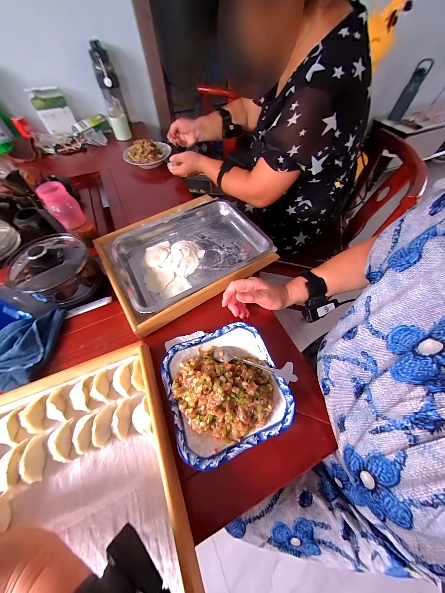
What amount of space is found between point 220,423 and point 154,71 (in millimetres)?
1344

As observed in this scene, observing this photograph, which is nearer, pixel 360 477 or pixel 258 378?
pixel 360 477

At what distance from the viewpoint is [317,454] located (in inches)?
11.80

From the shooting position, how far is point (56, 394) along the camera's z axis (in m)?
0.323

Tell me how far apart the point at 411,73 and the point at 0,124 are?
7.513ft

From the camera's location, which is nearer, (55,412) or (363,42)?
(55,412)

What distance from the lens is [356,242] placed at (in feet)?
2.597

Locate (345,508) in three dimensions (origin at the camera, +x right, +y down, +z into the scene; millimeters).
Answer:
(212, 365, 334)

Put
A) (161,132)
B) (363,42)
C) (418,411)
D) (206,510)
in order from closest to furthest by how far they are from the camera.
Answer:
(418,411)
(206,510)
(363,42)
(161,132)

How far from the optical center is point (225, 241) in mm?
529

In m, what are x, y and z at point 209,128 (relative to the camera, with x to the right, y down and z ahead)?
(-0.046, -0.589, 0.679)

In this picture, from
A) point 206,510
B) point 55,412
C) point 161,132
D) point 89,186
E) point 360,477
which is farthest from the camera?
point 161,132

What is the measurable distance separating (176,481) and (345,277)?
0.442m

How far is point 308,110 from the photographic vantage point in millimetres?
394

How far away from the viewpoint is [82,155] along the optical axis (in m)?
0.854

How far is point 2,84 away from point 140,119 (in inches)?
19.26

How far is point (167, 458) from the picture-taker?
0.271 metres

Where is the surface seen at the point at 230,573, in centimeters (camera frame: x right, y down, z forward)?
(2.8, 99.9, 70.1)

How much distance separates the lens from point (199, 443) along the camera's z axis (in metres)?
0.284

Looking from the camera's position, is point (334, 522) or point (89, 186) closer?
point (334, 522)

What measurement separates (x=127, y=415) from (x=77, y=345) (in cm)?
19.0

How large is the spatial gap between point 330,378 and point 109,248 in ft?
1.874

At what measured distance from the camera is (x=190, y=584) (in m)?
0.210
